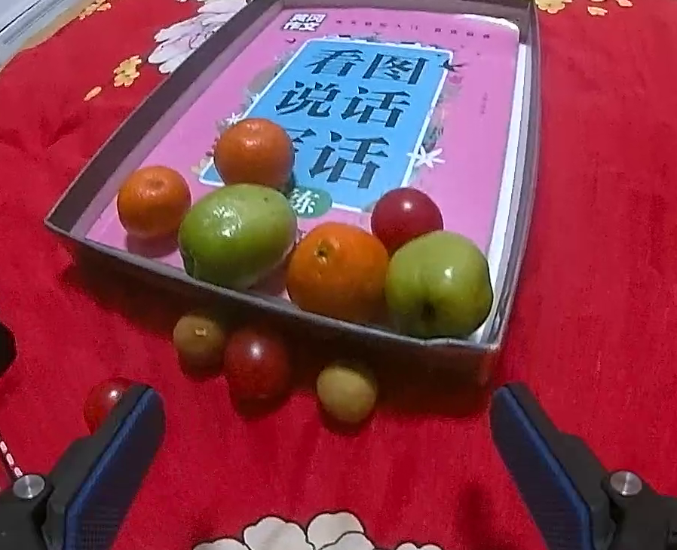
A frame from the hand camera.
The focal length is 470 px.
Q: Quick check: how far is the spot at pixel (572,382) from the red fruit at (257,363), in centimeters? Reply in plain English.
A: Straight-line distance, the spot at pixel (572,382) to the red fruit at (257,363): 12.3 centimeters.
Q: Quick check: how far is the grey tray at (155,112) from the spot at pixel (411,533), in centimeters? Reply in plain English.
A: Straight-line distance, the grey tray at (155,112) to the spot at pixel (411,533): 27.6 centimeters.
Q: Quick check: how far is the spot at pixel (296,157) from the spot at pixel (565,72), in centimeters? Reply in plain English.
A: Straight-line distance, the spot at pixel (296,157) to the spot at pixel (565,72): 20.2 centimeters.
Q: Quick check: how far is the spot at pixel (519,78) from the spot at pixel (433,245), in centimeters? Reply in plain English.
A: Straight-line distance, the spot at pixel (519,78) to the spot at pixel (433,245): 19.2 centimeters.
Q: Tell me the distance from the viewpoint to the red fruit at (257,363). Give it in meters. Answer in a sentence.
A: The red fruit at (257,363) lies at roughly 0.173 meters from the camera.
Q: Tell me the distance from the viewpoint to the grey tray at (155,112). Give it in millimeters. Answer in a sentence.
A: The grey tray at (155,112) appears at a camera distance of 273 millimeters.
